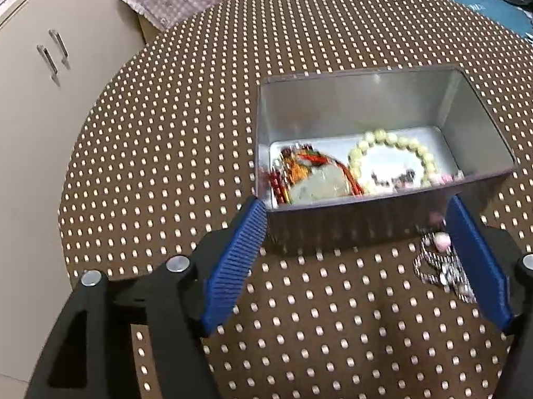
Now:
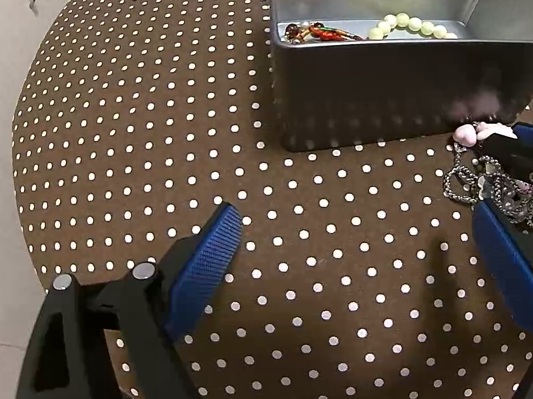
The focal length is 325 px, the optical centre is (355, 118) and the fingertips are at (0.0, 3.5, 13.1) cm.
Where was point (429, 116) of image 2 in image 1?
[399, 229]
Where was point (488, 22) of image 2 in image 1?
[458, 136]
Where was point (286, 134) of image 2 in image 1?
[281, 246]
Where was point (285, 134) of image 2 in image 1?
[280, 246]
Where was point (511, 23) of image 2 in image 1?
[476, 139]
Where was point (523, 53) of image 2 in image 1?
[475, 184]
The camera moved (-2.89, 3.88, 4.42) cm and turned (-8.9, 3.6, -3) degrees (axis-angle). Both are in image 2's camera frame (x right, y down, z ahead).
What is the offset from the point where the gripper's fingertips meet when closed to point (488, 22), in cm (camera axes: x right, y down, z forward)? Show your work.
Match in image 1: (458, 136)
Lens distortion: too large to triangulate
Depth ≈ 19.9 cm
Right of the camera ≈ 9.0 cm
Down from the camera ≈ -6.5 cm
Offset = (right, down, depth) - fingertips = (9.0, -6.5, 19.9) - (0.0, 3.5, 13.1) = (9.0, -10.0, 6.8) cm
Between the fingers? no
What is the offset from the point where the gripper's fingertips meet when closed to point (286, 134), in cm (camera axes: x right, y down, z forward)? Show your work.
Match in image 1: (281, 246)
Lens distortion: too large to triangulate
Depth ≈ 13.9 cm
Right of the camera = (x - centre x) * depth / focal length = (286 - 355) * 13.9 / 325 = -3.0 cm
Down from the camera = (y - centre y) * depth / focal length = (134 - 118) * 13.9 / 325 = 0.7 cm
Offset = (right, down, depth) - fingertips = (-3.0, 0.7, 13.9) - (0.0, 3.5, 13.1) = (-3.0, -2.8, 0.8) cm
Between the fingers? no
